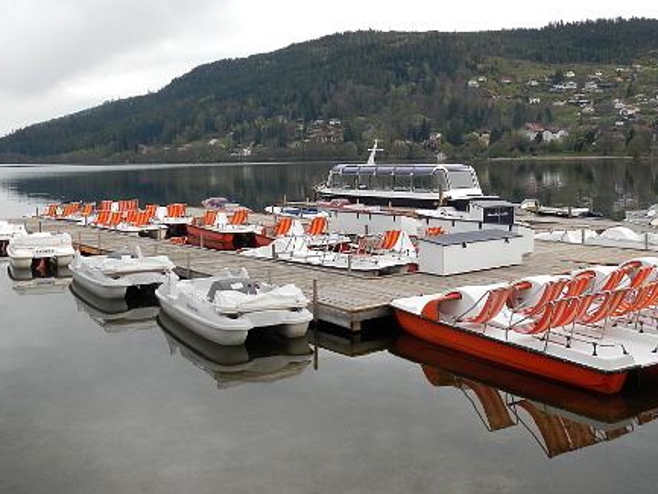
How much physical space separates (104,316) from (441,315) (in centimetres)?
938

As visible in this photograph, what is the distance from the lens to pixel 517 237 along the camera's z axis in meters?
19.6

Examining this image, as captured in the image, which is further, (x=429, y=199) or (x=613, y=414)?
(x=429, y=199)

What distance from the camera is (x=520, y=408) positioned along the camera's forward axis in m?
11.1

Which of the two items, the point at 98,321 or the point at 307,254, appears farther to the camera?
the point at 307,254

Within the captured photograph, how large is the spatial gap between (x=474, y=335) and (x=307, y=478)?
5509 mm

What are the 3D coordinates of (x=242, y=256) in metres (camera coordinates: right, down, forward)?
(-3.07, 0.32, 22.92)

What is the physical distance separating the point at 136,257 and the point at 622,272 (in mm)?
13512

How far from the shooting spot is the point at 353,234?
26860 mm

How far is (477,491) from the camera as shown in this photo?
8.26 meters

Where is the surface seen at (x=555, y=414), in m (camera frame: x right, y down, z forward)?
(3.62, 2.68, 10.80)

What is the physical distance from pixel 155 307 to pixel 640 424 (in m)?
13.0

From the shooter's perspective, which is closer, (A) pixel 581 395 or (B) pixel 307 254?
(A) pixel 581 395

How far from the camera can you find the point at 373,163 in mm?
37256

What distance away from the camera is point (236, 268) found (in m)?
20.7

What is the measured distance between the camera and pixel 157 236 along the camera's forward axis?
31042mm

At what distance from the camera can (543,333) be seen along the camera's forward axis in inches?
502

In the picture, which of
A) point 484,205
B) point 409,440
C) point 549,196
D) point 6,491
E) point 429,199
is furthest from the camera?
point 549,196

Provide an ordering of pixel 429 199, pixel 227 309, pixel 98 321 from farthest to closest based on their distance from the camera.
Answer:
1. pixel 429 199
2. pixel 98 321
3. pixel 227 309

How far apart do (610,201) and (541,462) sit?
56.9 meters

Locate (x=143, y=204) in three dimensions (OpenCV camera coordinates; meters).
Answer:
(-19.49, -4.47, 67.31)

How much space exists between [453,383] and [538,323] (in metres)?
1.93

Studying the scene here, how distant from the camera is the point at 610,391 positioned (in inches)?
447
